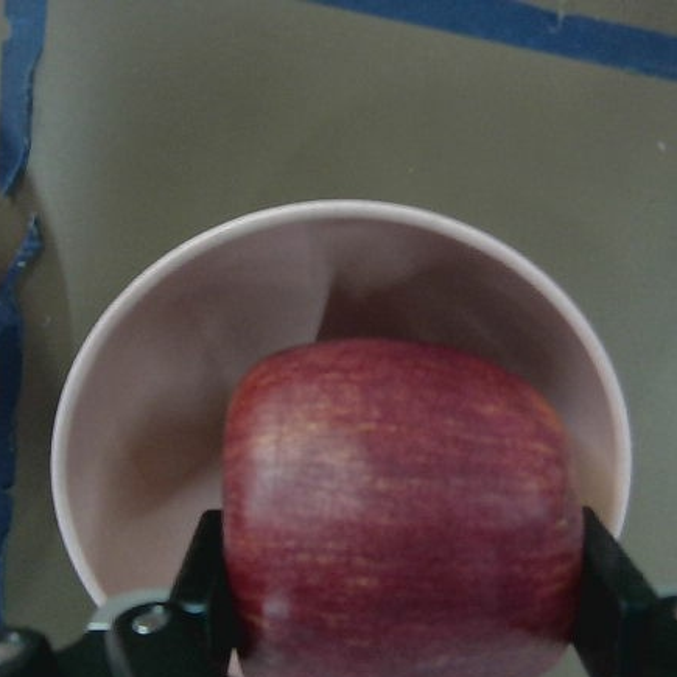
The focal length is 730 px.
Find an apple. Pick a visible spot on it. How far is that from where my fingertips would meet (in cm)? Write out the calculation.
Where the fingertips would meet: pixel (396, 547), depth ~ 15.9 cm
Apple: pixel (405, 536), depth ~ 12.5 cm
Forward = object depth - fingertip depth = 12.5 - 15.9 = -3.4 cm
Right of the fingertips ~ -0.1 cm
Down from the fingertips ~ -1.0 cm
Distance = sqrt(forward**2 + right**2 + down**2) = sqrt((-3.4)**2 + (-0.1)**2 + (-1.0)**2) = 3.5 cm
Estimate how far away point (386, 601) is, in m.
0.123
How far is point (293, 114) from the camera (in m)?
0.179
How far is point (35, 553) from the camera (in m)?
0.218
